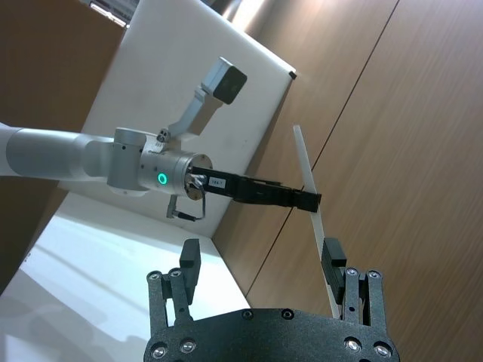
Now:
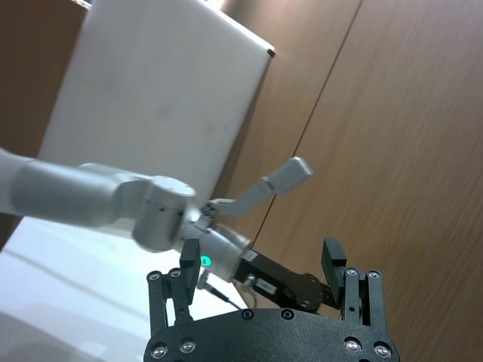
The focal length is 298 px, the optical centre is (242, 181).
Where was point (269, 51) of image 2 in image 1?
[290, 73]
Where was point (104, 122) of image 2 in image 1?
hidden
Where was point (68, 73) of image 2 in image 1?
[103, 85]
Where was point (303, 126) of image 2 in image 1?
[321, 145]
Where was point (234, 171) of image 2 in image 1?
hidden
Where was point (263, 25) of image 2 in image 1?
[287, 47]
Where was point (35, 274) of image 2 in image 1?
[62, 270]
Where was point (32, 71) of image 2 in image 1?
[71, 82]
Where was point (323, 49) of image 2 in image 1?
[344, 73]
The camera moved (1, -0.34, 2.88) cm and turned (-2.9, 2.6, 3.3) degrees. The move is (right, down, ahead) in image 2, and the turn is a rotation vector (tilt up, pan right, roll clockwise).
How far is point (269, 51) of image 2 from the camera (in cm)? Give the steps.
In image 1: (290, 73)
Lens distortion: small
Without the rotation = (290, 73) rotated by (2.9, -2.6, -3.3) degrees = (270, 54)
Parallax in y = 54 − 51 = 3 px, too small to triangulate
Depth ≈ 99.2 cm
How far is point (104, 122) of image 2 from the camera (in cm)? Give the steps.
In image 1: hidden, so can't triangulate
Depth ≈ 85.8 cm
